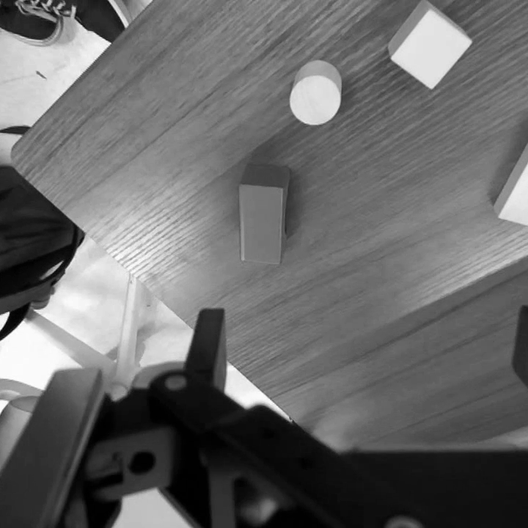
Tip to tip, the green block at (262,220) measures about 66 millimeters.
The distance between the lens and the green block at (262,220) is 348 millimeters.
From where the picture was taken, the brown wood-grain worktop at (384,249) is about 388 millimeters away.
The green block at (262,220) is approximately 31 millimeters in width.
